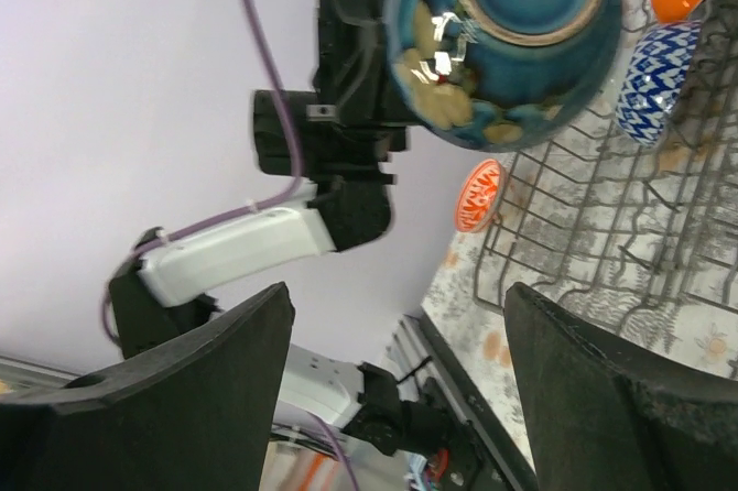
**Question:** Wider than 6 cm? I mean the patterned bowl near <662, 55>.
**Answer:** No.

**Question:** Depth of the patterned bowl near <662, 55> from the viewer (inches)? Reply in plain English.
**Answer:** The estimated depth of the patterned bowl near <662, 55> from the camera is 15.4 in.

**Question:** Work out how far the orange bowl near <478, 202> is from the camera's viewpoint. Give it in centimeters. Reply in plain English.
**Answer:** Seen from the camera, the orange bowl near <478, 202> lies at a depth of 69.6 cm.

